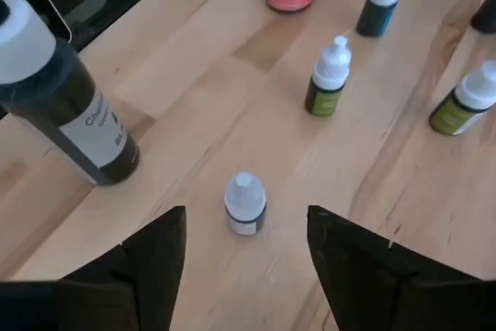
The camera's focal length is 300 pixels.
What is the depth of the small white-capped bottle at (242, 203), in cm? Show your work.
True size ≈ 1.8 cm
Endpoints: (224, 203), (266, 203)
Size in pixels = 266 - 224 = 42 px
Depth = focal length · true size / size in pixels = 300 · 1.8 / 42 = 12.9 cm
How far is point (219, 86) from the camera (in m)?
0.20
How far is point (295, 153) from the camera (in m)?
0.17
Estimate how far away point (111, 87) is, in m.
0.20
